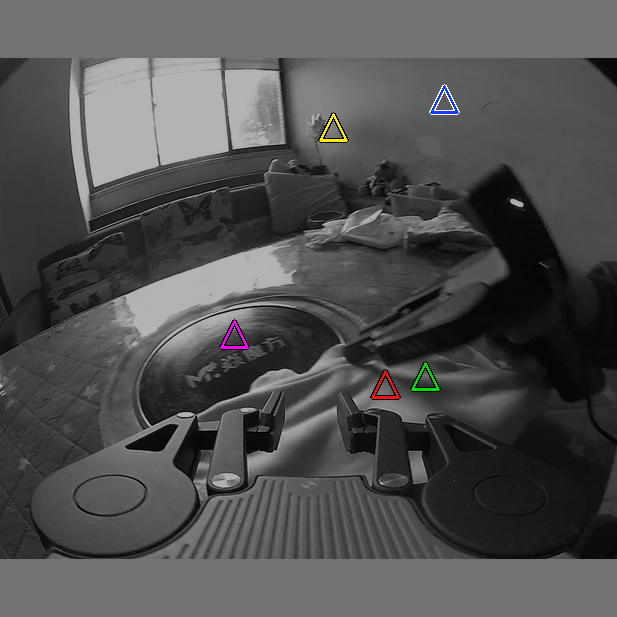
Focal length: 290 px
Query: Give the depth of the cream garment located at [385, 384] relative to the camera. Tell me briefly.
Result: I'd estimate 0.21 meters.
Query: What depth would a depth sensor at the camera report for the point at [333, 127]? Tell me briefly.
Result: About 2.09 meters.
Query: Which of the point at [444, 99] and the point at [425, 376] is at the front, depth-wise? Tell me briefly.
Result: The nearer one is the point at [425, 376].
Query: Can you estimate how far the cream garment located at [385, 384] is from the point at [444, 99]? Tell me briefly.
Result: The distance is about 1.98 meters.
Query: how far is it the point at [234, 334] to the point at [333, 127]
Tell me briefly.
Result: Close to 2.53 meters.
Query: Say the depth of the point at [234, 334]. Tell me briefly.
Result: Somewhere near 0.34 meters.
